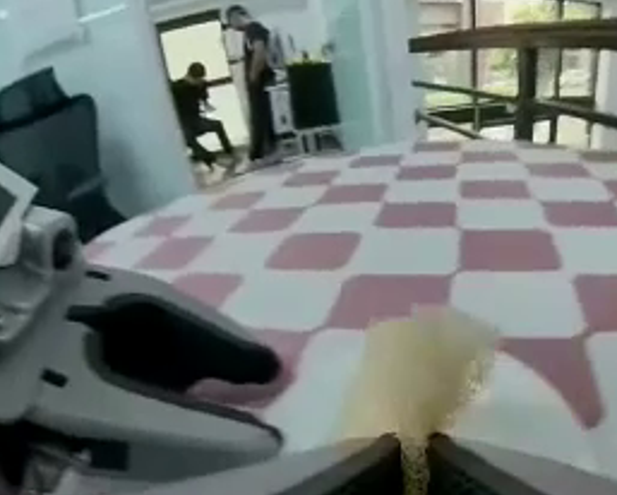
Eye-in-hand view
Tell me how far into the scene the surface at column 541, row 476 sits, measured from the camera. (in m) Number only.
0.065

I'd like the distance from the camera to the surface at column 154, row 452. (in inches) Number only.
4.9

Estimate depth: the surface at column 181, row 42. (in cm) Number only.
352.0

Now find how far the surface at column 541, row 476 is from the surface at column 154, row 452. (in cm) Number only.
12.9

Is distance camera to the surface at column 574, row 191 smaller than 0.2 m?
no

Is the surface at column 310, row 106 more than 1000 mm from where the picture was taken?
yes

